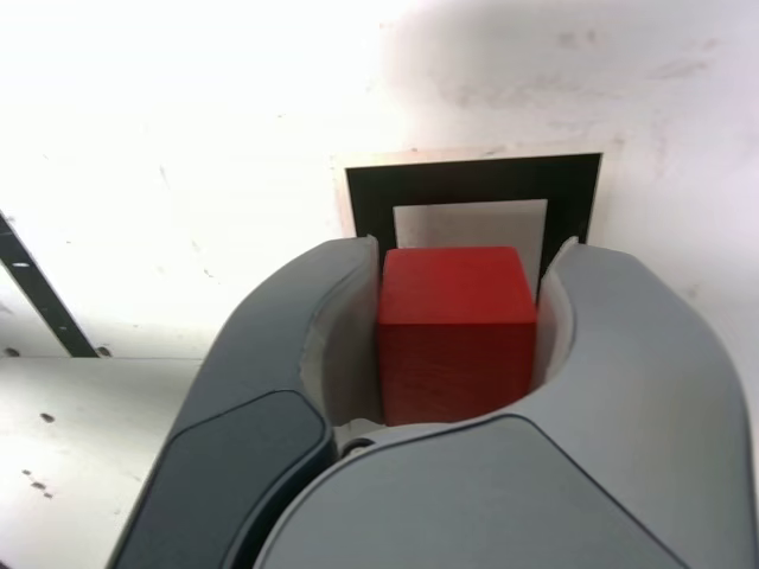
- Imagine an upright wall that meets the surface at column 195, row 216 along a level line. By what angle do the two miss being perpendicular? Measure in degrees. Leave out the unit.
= 0
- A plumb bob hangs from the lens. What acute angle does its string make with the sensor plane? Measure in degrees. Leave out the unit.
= 52
